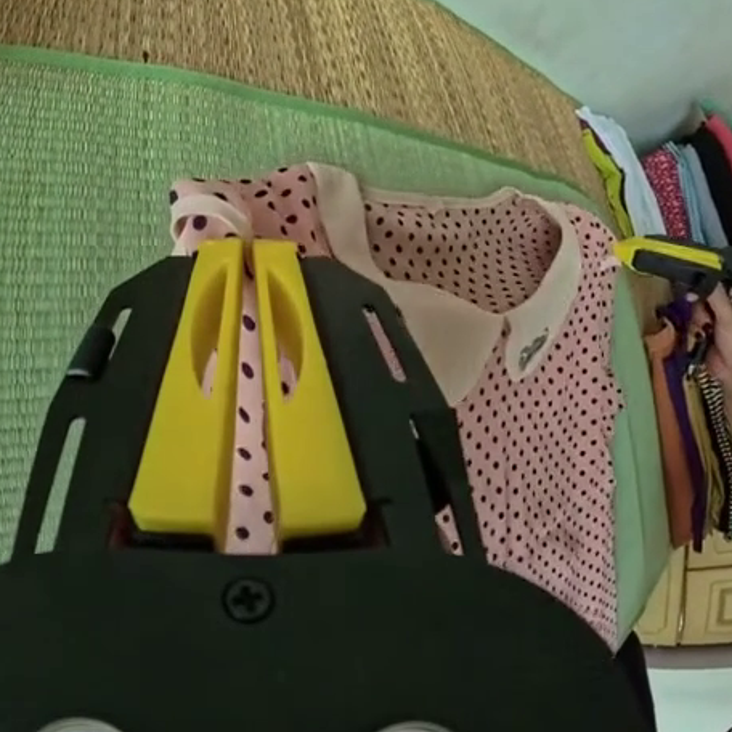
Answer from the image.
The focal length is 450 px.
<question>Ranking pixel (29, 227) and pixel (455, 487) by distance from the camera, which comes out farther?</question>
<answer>My answer is pixel (29, 227).</answer>
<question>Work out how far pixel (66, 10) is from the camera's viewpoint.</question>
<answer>I'd say 19.0 centimetres.</answer>
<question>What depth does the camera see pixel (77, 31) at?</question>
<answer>Looks like 19.7 centimetres.</answer>
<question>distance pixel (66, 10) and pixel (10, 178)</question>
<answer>My estimate is 14.1 centimetres.</answer>
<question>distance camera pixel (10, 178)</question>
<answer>The camera is 17.4 centimetres from pixel (10, 178).</answer>
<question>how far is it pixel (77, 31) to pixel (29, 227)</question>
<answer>I'd say 15.0 centimetres.</answer>
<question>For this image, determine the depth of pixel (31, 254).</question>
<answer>I'd say 18.3 centimetres.</answer>
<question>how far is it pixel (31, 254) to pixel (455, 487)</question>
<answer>Somewhere around 22.4 centimetres.</answer>
